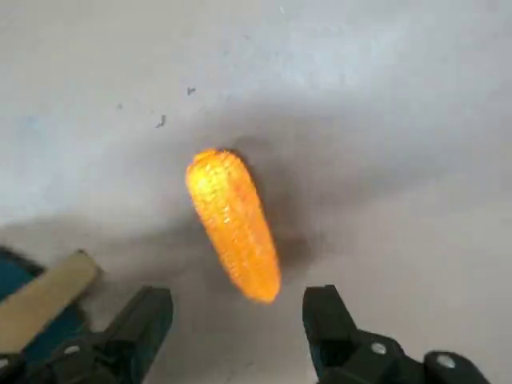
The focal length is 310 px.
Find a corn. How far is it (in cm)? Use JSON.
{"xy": [219, 183], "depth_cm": 21.3}
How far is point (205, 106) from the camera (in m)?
0.242
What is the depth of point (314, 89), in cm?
22.9
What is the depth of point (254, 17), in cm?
22.0
